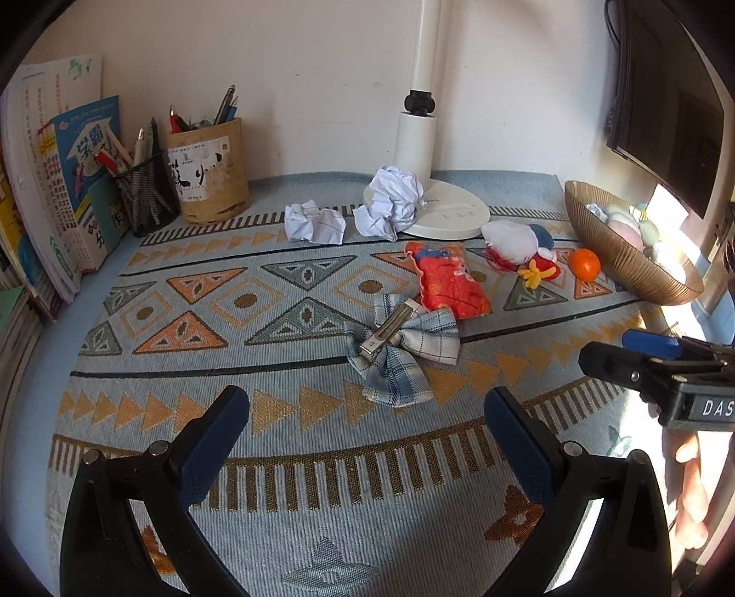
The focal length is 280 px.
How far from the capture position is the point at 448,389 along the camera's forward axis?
6.39 inches

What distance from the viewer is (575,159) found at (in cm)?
39.5

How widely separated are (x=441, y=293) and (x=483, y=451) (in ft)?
0.367

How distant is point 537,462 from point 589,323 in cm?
22.2

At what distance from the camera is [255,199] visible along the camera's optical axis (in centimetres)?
34.2

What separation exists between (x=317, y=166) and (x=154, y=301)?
0.925 ft

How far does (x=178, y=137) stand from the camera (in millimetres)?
215

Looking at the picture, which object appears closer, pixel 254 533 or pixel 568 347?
pixel 254 533

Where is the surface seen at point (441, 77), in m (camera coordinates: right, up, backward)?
(0.108, 0.322, -0.290)

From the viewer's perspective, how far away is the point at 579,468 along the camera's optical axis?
0.050 metres

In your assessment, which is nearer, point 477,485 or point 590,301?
point 477,485

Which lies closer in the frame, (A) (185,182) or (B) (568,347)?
(B) (568,347)

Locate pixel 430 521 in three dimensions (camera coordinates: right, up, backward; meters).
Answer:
(0.032, -0.105, -0.106)

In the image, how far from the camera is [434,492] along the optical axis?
117 millimetres

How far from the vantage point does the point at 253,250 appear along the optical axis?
258 mm

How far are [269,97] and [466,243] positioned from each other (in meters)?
0.310

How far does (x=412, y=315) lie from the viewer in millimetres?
185

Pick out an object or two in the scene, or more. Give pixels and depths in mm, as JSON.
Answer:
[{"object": "plaid bow", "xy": [403, 351], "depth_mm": 168}, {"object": "mat", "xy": [275, 441], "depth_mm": 135}, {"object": "orange snack pack", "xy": [448, 286], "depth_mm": 200}]
